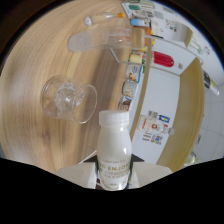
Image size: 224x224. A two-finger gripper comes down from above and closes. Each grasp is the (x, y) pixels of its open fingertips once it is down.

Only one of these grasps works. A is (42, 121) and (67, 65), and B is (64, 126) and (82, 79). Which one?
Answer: B

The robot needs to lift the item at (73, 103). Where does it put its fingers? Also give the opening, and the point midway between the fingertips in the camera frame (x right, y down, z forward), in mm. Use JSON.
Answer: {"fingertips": [[64, 125], [78, 74]], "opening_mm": 89, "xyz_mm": [-69, -21, 130]}

